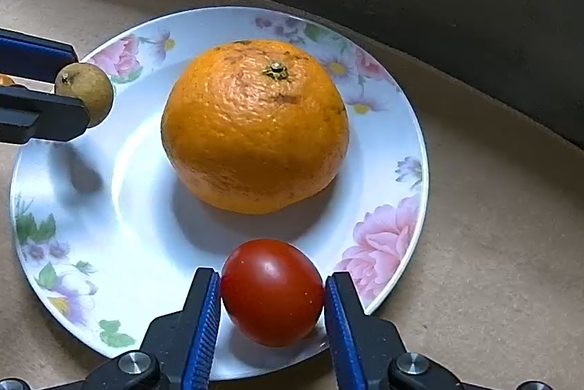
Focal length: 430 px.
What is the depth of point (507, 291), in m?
0.159
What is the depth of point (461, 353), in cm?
14.9
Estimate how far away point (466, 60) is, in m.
0.192
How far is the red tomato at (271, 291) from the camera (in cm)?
12.5
